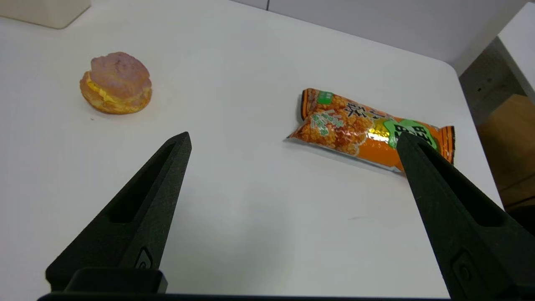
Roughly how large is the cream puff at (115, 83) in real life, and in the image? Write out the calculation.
Actual size ≈ 7.2 cm
Endpoints: (112, 52), (118, 114)
Size in pixels = sqrt((118 - 112)^2 + (114 - 52)^2) = 62 px
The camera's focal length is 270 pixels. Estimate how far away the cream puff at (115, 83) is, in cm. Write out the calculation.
Distance = focal length * actual size / size in pixels = 270 * 7.2 / 62 = 31.4 cm
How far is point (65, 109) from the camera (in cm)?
33.1
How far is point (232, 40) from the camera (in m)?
0.47
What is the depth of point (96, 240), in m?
0.07
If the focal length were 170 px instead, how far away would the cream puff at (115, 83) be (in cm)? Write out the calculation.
Distance = focal length * actual size / size in pixels = 170 * 7.2 / 62 = 19.7 cm
